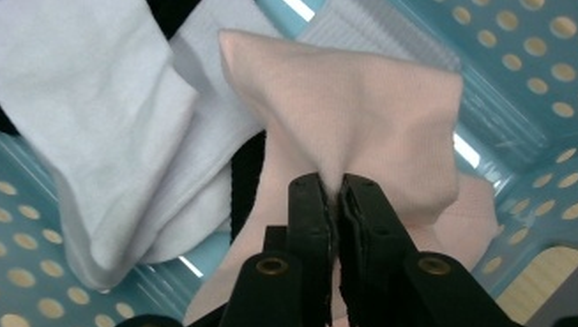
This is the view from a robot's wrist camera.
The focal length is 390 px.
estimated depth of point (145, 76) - 16.2 cm
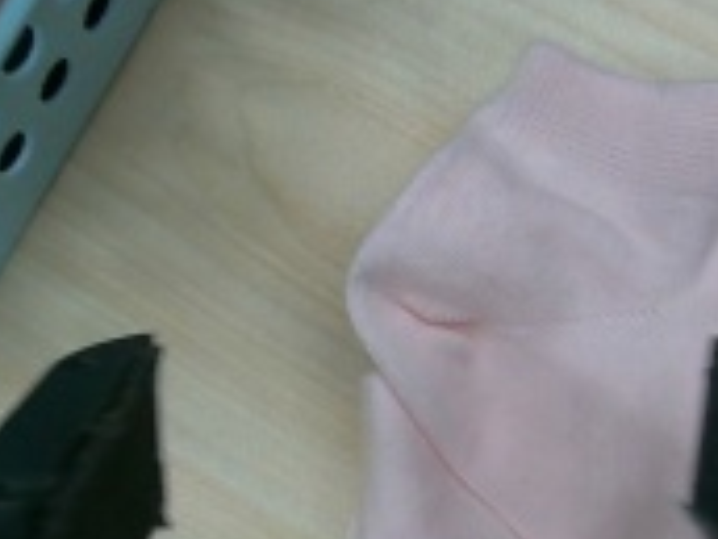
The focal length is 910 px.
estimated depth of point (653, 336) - 17.1 cm
